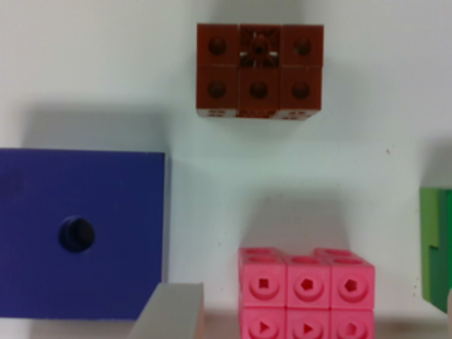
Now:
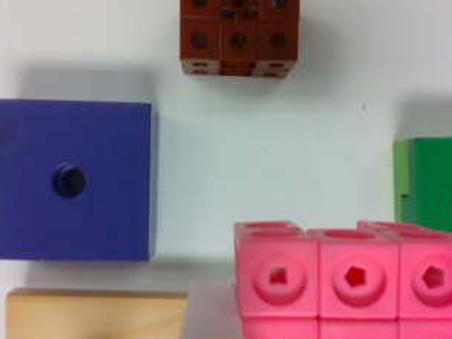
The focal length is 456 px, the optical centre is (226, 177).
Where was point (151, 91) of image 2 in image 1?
[163, 135]
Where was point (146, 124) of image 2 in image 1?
[159, 175]
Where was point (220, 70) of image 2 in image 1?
[237, 115]
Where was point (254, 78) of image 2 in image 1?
[272, 120]
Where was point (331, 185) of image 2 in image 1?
[354, 234]
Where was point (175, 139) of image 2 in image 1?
[188, 185]
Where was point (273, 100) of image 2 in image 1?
[292, 144]
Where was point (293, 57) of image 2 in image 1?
[316, 106]
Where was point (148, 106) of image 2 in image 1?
[161, 155]
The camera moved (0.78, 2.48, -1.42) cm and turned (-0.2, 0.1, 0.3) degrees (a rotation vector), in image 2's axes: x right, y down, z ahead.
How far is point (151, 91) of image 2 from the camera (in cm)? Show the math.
Same point in image 1: (163, 135)
Lens distortion: small
With the camera's turn undone = (163, 135) rotated by (0.2, -0.1, -0.3) degrees = (162, 134)
Shift in y = 134 − 91 = 43 px
Pixels from centre = 134 − 177 = -43 px
Depth = (focal length × move down − pixels from centre × move ahead) / shift = (456 × 2.48 − (-43) × (-1.42)) / 43 = (1130.88 − 61.06) / 43 = 1069.82 / 43 = 24.9 cm
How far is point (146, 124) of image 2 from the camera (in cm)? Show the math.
Same point in image 1: (159, 175)
Lens distortion: small
With the camera's turn undone = (159, 175) rotated by (0.2, -0.1, -0.3) degrees = (158, 174)
Shift in y = 174 − 124 = 50 px
Pixels from centre = 174 − 177 = -3 px
Depth = (focal length × move down − pixels from centre × move ahead) / shift = (456 × 2.48 − (-3) × (-1.42)) / 50 = (1130.88 − 4.26) / 50 = 1126.62 / 50 = 22.5 cm
